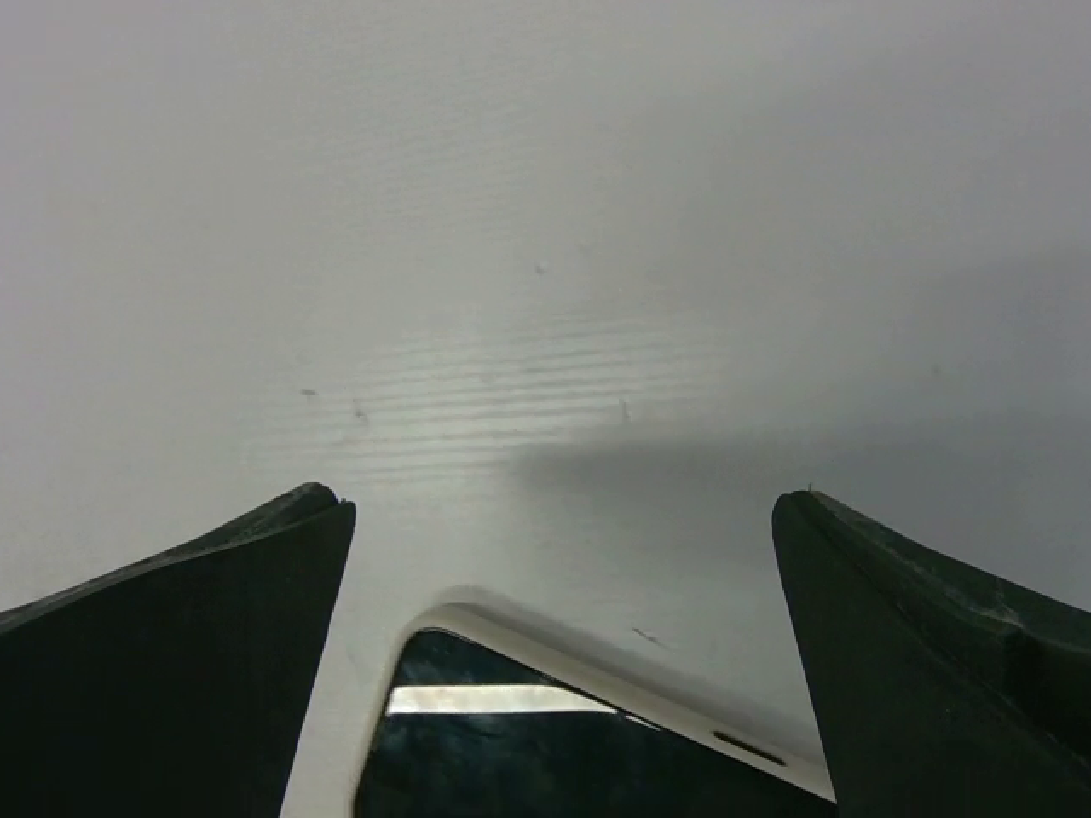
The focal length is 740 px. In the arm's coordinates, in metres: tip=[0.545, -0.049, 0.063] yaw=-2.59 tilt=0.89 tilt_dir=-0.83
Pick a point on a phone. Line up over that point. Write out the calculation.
Phone: pixel (515, 733)
Spot straight below the gripper: (608, 472)
Offset right in the picture ≈ -0.025 m
Offset up in the picture ≈ -0.071 m
Picture right, in the arm's axes = (cos(yaw), sin(yaw)) = (cos(-2.59), sin(-2.59)) = (-0.852, -0.524)
Picture up, in the arm's axes = (-sin(yaw), cos(yaw)) = (0.524, -0.852)
Move = offset right × picture right + offset up × picture up = -0.025 × (-0.852, -0.524) + (-0.071) × (0.524, -0.852) = (-0.016, 0.074) m
Target = tip + move = (0.545, -0.049) + (-0.016, 0.074) = (0.529, 0.025) m
Distance to move = √((-0.016)² + 0.074²) = 0.076 m
Already lined up (within 0.02 m)? 0.076 ≥ 0.02, so no
